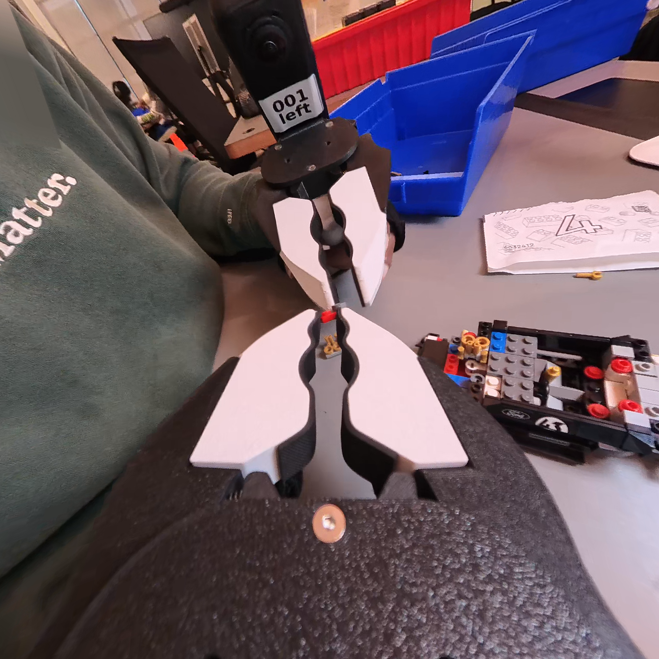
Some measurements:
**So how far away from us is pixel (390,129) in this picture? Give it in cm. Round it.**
50 cm

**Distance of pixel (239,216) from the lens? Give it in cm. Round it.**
35 cm

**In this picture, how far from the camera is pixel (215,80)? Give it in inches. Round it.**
91 in

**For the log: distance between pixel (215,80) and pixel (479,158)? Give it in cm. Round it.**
297 cm

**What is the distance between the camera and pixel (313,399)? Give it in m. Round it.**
0.08 m

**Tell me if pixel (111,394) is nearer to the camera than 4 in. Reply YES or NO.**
NO

